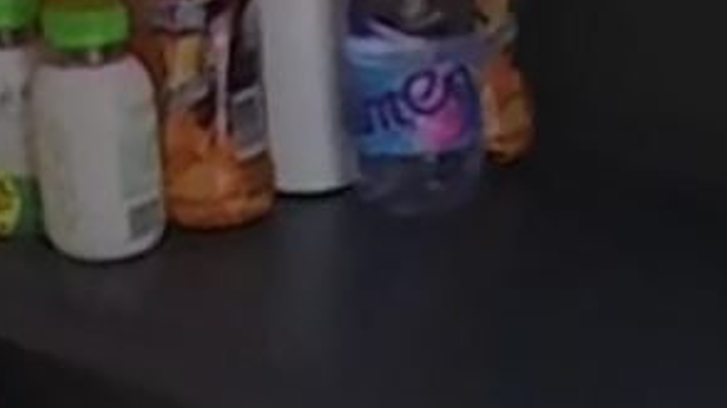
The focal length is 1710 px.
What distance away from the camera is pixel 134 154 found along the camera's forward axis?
86.3cm

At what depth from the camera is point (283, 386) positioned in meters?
0.796

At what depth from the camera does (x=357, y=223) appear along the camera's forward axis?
0.960 m

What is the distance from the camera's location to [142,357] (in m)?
0.899

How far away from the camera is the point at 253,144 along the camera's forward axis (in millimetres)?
916

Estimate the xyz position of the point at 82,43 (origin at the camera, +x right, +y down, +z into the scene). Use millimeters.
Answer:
(-134, -77, 847)

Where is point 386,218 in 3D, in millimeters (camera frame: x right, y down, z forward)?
(13, 8, 945)

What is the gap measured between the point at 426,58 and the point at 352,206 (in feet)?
0.363

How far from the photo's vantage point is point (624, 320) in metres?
0.974

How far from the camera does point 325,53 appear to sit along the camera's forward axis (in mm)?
914

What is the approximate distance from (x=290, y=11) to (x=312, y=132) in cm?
6.6

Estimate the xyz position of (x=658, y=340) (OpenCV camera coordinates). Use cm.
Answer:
(16.9, 7.8, 96.9)

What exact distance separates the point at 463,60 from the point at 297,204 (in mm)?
137

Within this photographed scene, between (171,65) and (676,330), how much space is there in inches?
12.71

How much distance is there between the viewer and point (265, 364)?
80.1 centimetres

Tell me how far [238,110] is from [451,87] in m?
0.111

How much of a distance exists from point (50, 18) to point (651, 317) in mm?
373

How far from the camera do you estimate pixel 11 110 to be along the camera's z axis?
2.852 ft
